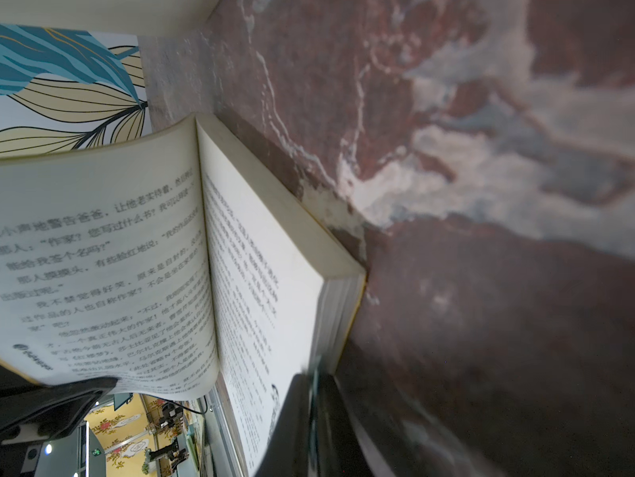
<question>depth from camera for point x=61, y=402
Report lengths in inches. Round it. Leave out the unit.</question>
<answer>7</answer>
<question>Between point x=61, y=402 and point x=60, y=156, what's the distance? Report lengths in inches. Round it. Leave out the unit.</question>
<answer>7</answer>
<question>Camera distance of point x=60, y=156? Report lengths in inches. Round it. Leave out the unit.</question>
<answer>4</answer>
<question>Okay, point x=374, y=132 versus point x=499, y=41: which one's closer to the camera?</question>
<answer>point x=499, y=41</answer>
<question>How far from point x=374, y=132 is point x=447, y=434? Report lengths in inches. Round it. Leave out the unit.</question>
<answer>3</answer>
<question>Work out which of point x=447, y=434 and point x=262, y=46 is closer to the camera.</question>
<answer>point x=447, y=434</answer>
